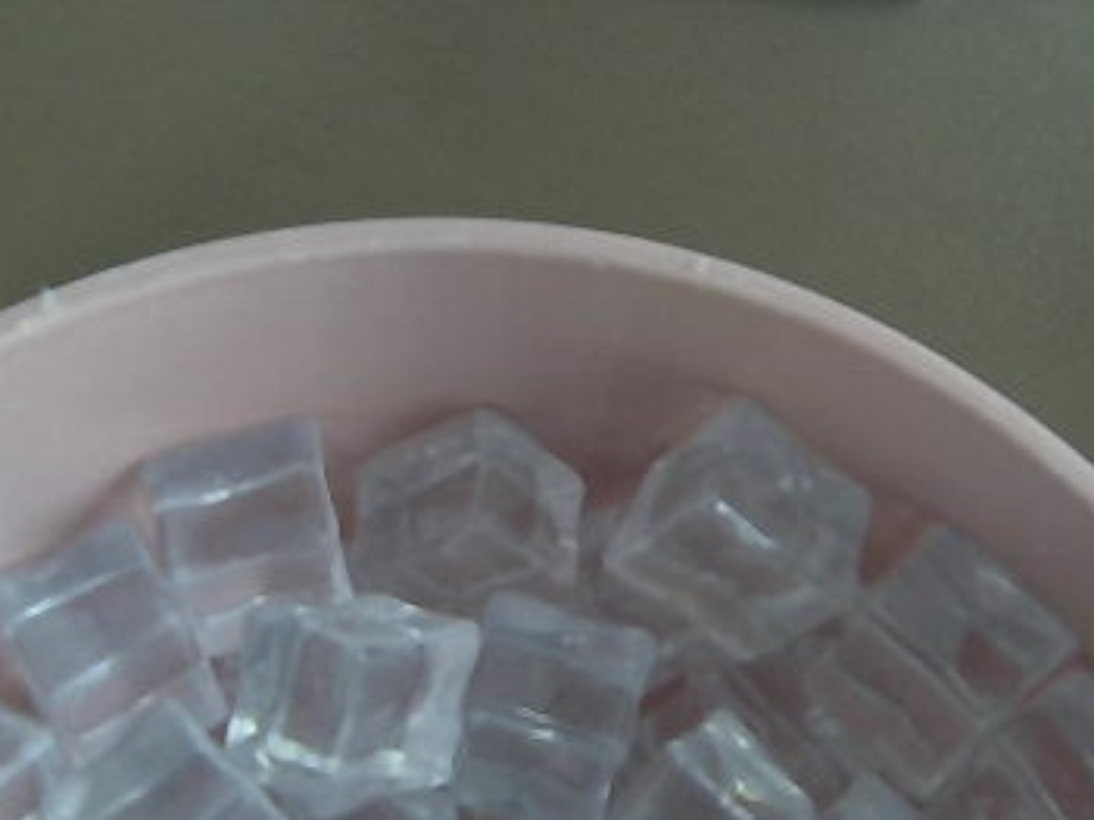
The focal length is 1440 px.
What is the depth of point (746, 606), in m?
0.18
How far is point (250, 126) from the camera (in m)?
0.26
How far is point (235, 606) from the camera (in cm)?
18.2
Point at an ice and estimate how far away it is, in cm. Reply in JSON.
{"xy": [88, 622], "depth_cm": 17.8}
